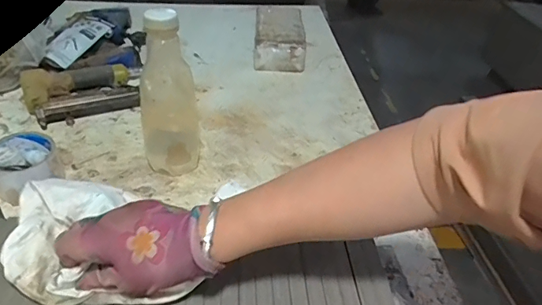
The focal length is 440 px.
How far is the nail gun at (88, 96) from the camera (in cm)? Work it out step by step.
Edge pixels: (23, 99), (139, 92)
True span ~ 20.1 cm
Apparent span = sqrt((139 - 23)**2 + (99 - 92)**2) = 116 px
Depth = focal length * true span / apparent span = 440 * 20.1 / 116 = 76.2 cm
